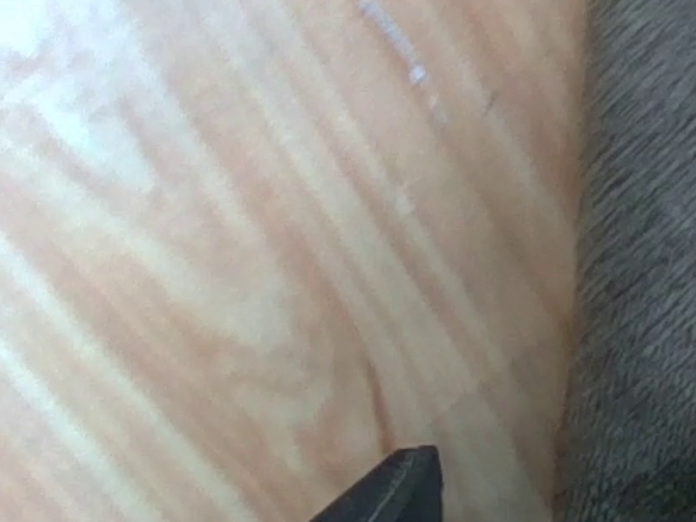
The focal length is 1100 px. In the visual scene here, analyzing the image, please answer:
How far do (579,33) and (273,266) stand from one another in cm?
5.1

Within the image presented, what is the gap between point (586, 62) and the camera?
0.488ft

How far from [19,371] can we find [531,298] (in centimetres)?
6.6

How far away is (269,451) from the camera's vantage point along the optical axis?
0.492 feet

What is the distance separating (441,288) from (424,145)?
19 millimetres

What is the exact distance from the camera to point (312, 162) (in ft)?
0.482

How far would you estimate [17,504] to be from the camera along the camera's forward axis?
14.8cm

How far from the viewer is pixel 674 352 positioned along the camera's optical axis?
0.146 meters

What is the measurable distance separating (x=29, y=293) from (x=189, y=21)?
0.039 meters

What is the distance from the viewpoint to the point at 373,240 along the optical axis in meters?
0.149

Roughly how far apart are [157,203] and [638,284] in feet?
0.208

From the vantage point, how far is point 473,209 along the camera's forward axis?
0.490 ft

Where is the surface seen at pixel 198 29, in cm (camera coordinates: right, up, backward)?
(-1.7, 2.8, -14.4)

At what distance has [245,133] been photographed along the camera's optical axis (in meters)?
0.146

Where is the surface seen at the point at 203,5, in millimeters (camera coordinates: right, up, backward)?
(-17, 31, -144)

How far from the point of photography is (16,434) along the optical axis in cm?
14.7

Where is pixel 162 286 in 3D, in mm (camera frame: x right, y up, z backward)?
(-22, -4, -147)

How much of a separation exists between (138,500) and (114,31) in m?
0.059
